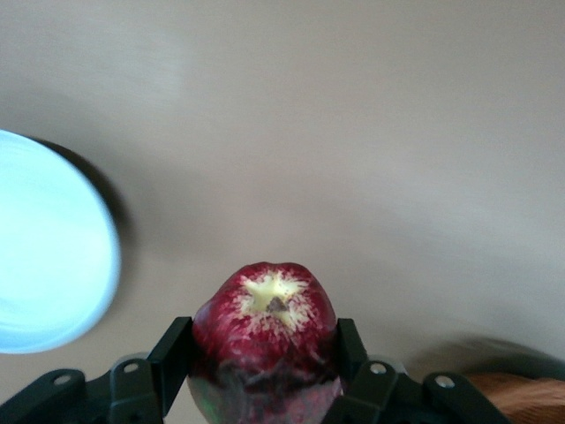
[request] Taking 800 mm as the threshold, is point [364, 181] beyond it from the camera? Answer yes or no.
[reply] No
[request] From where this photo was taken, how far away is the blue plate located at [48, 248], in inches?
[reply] I'd estimate 11.9 in.
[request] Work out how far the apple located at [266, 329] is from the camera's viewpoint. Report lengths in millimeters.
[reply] Somewhere near 134 mm.
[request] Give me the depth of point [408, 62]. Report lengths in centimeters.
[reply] 29.3 cm or so.
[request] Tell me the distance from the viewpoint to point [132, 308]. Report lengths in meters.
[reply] Maybe 0.326 m.
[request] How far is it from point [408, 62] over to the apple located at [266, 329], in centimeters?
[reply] Roughly 26.3 cm in a straight line.
